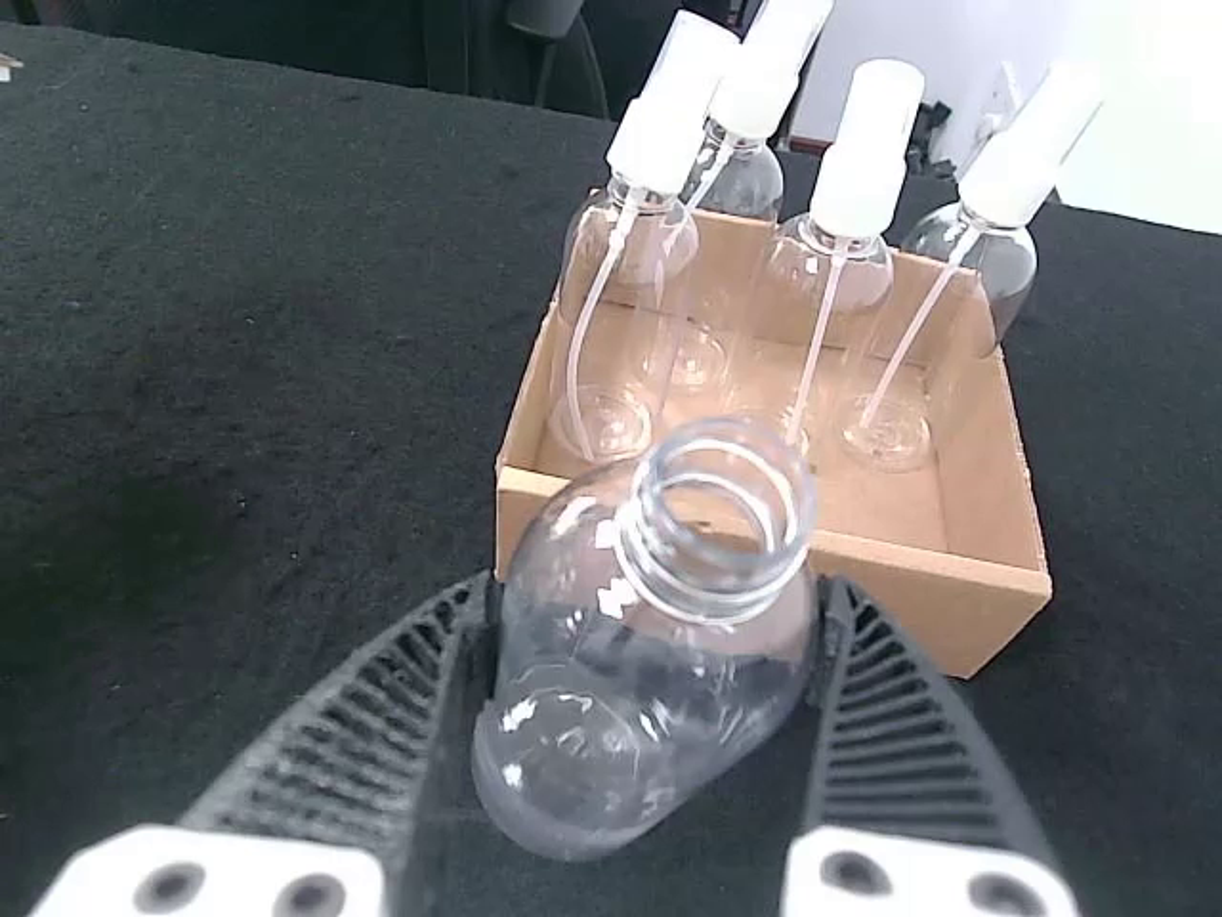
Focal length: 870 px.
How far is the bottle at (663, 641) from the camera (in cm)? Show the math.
Actual size ≈ 4.3 cm
Edge pixels: (502, 608), (807, 672)
Size in the image = sqrt((807 - 502)^2 + (672 - 608)^2) = 312 px
Depth = focal length * actual size / size in the image = 870 * 4.3 / 312 = 12.0 cm
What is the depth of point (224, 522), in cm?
27.6
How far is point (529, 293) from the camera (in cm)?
35.0
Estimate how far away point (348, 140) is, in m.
0.402
